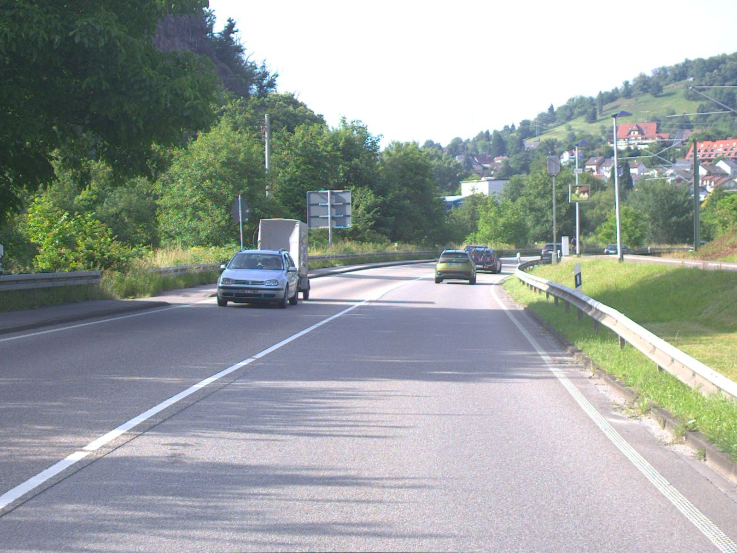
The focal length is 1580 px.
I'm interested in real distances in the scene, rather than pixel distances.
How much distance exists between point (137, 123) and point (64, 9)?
15.5 feet

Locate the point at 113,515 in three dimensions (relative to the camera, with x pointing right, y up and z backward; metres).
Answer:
(-1.47, -1.37, -9.08)

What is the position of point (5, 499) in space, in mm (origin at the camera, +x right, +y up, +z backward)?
(-2209, -1346, -9565)

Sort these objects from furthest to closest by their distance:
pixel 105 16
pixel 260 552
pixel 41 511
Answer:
1. pixel 105 16
2. pixel 41 511
3. pixel 260 552

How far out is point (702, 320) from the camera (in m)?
31.1

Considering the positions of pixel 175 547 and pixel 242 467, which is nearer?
pixel 175 547

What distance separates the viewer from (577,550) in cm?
836

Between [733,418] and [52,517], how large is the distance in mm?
6458

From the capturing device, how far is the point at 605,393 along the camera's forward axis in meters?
17.7

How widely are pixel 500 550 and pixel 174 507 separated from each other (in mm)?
2216

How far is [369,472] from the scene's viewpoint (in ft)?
36.3

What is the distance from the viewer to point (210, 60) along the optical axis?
36465 mm

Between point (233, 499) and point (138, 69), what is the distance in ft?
73.7

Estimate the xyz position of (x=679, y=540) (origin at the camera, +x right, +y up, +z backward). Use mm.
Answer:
(1698, -1433, -8673)

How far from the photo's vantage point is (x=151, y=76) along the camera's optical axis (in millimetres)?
30304

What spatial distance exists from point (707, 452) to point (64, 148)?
81.6 ft

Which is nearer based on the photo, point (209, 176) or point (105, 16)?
point (105, 16)

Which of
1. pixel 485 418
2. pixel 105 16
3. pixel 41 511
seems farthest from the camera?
pixel 105 16

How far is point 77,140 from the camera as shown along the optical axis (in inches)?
1520

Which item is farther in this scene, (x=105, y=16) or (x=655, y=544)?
(x=105, y=16)

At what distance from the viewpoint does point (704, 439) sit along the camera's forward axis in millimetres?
12601

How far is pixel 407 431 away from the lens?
45.0 ft

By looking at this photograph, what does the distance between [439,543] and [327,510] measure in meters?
1.10
